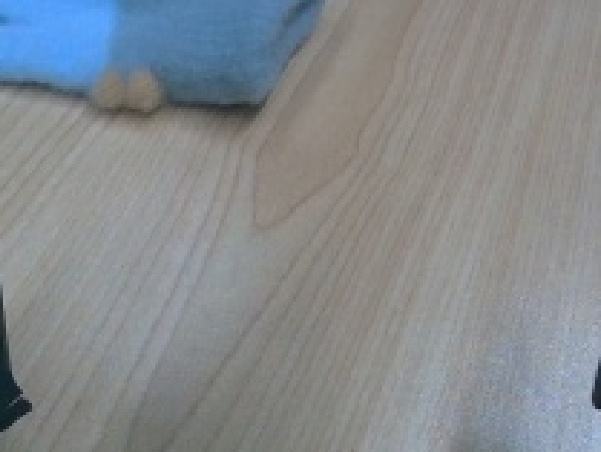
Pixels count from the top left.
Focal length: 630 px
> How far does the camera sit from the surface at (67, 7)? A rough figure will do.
18 centimeters.
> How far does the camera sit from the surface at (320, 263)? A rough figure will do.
14 centimeters.
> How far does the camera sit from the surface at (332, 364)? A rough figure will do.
12 centimeters.
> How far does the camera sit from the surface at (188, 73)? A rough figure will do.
16 centimeters.
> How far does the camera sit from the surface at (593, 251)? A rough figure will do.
14 centimeters.
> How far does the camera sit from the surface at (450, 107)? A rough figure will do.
17 centimeters.
